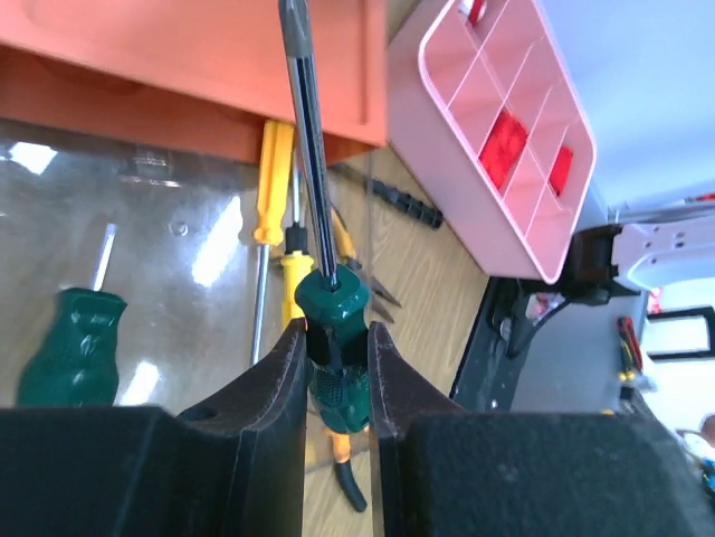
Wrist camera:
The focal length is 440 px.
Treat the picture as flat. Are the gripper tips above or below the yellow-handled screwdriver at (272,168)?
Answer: Below
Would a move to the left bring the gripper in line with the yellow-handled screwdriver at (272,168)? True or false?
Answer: True
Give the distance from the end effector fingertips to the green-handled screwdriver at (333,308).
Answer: Roughly 2.8 centimetres
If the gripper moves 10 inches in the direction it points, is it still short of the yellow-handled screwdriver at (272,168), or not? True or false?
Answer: False
